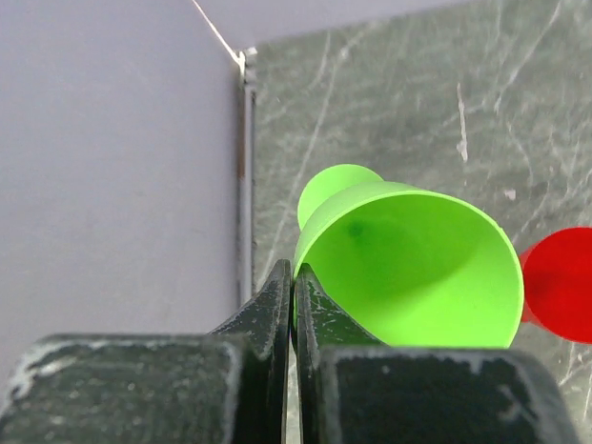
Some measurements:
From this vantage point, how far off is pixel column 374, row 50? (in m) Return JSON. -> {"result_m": 0.52}
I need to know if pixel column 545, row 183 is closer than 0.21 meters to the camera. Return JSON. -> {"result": false}
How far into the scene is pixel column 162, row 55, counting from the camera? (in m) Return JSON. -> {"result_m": 0.40}
